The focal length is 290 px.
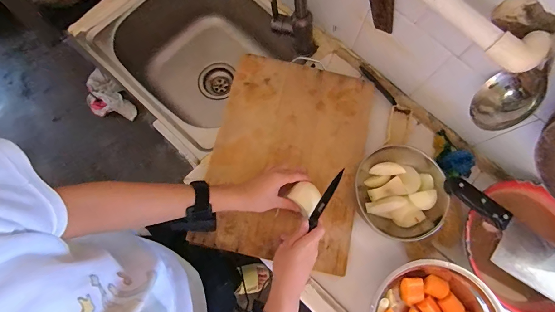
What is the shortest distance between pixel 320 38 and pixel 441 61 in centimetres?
25.8

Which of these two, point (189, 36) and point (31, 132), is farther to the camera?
point (31, 132)

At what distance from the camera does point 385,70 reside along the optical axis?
0.617 meters

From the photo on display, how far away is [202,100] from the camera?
943mm

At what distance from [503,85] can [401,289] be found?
0.348 meters

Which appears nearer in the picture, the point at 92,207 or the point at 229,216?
the point at 92,207

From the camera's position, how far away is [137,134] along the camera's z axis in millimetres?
1382

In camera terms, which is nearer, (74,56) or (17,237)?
(17,237)

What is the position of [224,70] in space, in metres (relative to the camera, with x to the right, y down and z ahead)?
(-0.153, -0.249, 0.842)

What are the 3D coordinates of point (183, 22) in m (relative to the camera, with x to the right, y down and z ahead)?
(-0.258, -0.369, 0.804)

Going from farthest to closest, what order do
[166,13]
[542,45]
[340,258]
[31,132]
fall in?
[31,132] > [166,13] > [340,258] > [542,45]

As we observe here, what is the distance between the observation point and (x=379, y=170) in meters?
0.518

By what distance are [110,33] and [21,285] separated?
2.045 feet

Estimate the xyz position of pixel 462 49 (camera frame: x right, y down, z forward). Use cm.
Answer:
(27.0, -15.5, 42.5)

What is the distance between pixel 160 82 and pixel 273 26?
0.447m

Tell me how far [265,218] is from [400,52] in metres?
0.423

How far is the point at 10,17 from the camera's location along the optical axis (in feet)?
4.742

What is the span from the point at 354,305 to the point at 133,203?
1.453 feet

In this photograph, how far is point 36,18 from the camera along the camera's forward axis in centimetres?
148.9

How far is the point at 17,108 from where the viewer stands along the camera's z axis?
4.736ft

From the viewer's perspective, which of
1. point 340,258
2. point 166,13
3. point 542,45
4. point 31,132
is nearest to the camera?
point 542,45

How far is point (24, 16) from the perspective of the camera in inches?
58.18

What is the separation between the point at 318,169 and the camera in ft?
1.764
